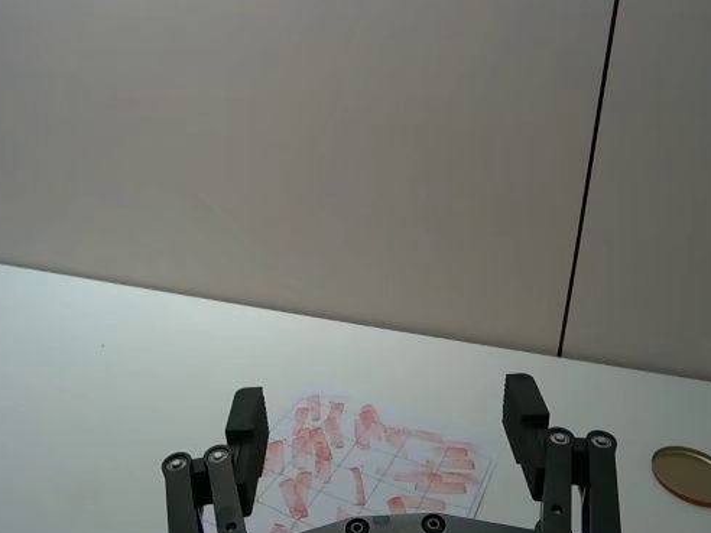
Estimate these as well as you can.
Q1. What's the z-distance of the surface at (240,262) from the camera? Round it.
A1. 74 centimeters.

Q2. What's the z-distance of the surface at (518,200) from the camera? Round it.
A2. 59 centimeters.

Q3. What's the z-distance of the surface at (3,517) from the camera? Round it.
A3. 45 centimeters.

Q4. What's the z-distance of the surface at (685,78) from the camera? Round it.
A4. 50 centimeters.

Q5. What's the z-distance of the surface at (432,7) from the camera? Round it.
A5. 55 centimeters.

